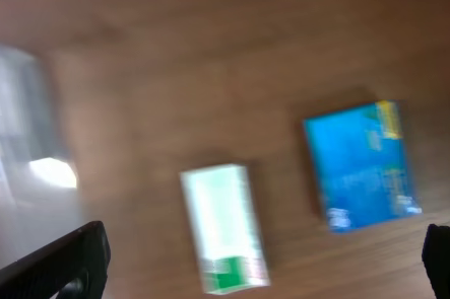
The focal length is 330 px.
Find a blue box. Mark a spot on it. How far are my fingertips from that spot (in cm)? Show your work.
Where the fingertips would meet: at (273, 239), depth ≈ 9.5 cm
Blue box: at (355, 140), depth ≈ 30.3 cm
Ahead = object depth − fingertip depth = 30.3 − 9.5 = 20.8 cm
Right of the fingertips ≈ 7.4 cm
Down from the fingertips ≈ -1.5 cm
Distance = √(ahead² + right² + down²) = √(20.8² + 7.4² + (-1.5)²) = 22.1 cm
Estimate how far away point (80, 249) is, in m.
0.08
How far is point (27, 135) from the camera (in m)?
0.32
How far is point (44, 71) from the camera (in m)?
0.32
